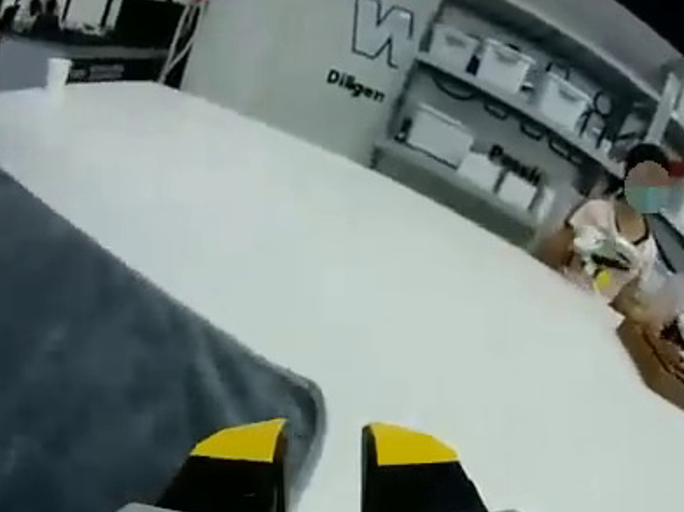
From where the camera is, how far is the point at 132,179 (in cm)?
45.3

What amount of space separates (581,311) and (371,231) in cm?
59.7

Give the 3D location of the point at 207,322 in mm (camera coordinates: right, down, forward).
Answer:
(-114, 57, 297)

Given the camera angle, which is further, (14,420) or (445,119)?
(445,119)

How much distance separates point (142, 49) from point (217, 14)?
0.690 meters

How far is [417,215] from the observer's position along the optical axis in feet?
2.679

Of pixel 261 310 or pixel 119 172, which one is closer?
pixel 261 310

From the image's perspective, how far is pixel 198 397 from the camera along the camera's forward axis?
231mm

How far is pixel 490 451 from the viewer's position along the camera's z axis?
29.5cm

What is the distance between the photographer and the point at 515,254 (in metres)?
0.920

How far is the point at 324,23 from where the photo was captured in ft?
7.803

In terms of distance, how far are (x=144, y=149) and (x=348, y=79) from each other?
229.7 cm

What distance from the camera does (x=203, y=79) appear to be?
2.695 metres

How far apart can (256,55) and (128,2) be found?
6.356 ft

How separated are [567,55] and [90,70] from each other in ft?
10.678

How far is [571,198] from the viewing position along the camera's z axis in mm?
1309

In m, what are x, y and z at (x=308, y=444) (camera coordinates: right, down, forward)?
(-0.021, 0.132, 0.235)

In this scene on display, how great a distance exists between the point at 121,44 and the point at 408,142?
222.3cm

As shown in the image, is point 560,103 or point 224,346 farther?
point 560,103

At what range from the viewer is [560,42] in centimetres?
175.4

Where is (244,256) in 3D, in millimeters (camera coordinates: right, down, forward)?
(-111, 0, 411)

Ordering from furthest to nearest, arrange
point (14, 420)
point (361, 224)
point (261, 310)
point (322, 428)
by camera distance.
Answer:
point (361, 224) → point (261, 310) → point (322, 428) → point (14, 420)

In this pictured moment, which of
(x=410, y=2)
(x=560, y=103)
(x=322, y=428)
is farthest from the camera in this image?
(x=410, y=2)
